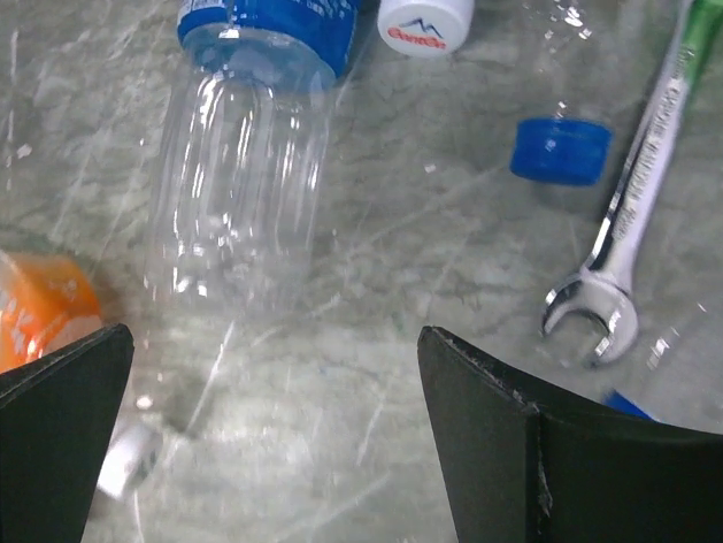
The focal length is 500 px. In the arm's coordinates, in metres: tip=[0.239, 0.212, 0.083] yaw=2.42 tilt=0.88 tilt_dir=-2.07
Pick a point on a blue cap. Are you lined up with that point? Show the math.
Blue cap: pixel (560, 152)
Where the gripper would land if lowered vertically: (326, 313)
Error right in the picture: about 0.087 m
Error up in the picture: about 0.059 m
Picture right, in the arm's axes = (cos(yaw), sin(yaw)) = (cos(2.42), sin(2.42)) = (-0.751, 0.661)
Picture up, in the arm's axes = (-sin(yaw), cos(yaw)) = (-0.661, -0.751)
Move = error right * picture right + error up * picture up = 0.087 * (-0.751, 0.661) + 0.059 * (-0.661, -0.751) = (-0.104, 0.013) m
Target = tip + move = (0.239, 0.212) + (-0.104, 0.013) = (0.135, 0.225) m
Distance to move = sqrt((-0.104)^2 + 0.013^2) = 0.105 m
Lined up (within 0.02 m)? 0.105 >= 0.02, so no
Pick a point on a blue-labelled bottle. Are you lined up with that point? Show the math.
Blue-labelled bottle: pixel (266, 46)
Where the gripper would land if lowered vertically: (326, 313)
Error right in the picture: about -0.009 m
Error up in the picture: about 0.096 m
Picture right, in the arm's axes = (cos(yaw), sin(yaw)) = (cos(2.42), sin(2.42)) = (-0.751, 0.661)
Picture up, in the arm's axes = (-sin(yaw), cos(yaw)) = (-0.661, -0.751)
Move = error right * picture right + error up * picture up = -0.009 * (-0.751, 0.661) + 0.096 * (-0.661, -0.751) = (-0.057, -0.078) m
Target = tip + move = (0.239, 0.212) + (-0.057, -0.078) = (0.182, 0.134) m
Distance to move = sqrt((-0.057)^2 + (-0.078)^2) = 0.097 m
Lined up (within 0.02 m)? 0.097 >= 0.02, so no
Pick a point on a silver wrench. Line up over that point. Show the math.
Silver wrench: pixel (591, 293)
Where the gripper would land if lowered vertically: (326, 313)
Error right in the picture: about 0.105 m
Error up in the picture: about 0.010 m
Picture right, in the arm's axes = (cos(yaw), sin(yaw)) = (cos(2.42), sin(2.42)) = (-0.751, 0.661)
Picture up, in the arm's axes = (-sin(yaw), cos(yaw)) = (-0.661, -0.751)
Move = error right * picture right + error up * picture up = 0.105 * (-0.751, 0.661) + 0.010 * (-0.661, -0.751) = (-0.085, 0.062) m
Target = tip + move = (0.239, 0.212) + (-0.085, 0.062) = (0.154, 0.274) m
Distance to move = sqrt((-0.085)^2 + 0.062^2) = 0.105 m
Lined up already (within 0.02 m)? 0.105 >= 0.02, so no
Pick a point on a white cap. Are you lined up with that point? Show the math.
White cap: pixel (422, 25)
Where the gripper would land if lowered vertically: (326, 313)
Error right in the picture: about 0.041 m
Error up in the picture: about 0.103 m
Picture right, in the arm's axes = (cos(yaw), sin(yaw)) = (cos(2.42), sin(2.42)) = (-0.751, 0.661)
Picture up, in the arm's axes = (-sin(yaw), cos(yaw)) = (-0.661, -0.751)
Move = error right * picture right + error up * picture up = 0.041 * (-0.751, 0.661) + 0.103 * (-0.661, -0.751) = (-0.099, -0.050) m
Target = tip + move = (0.239, 0.212) + (-0.099, -0.050) = (0.140, 0.162) m
Distance to move = sqrt((-0.099)^2 + (-0.050)^2) = 0.111 m
Lined up (within 0.02 m)? 0.111 >= 0.02, so no
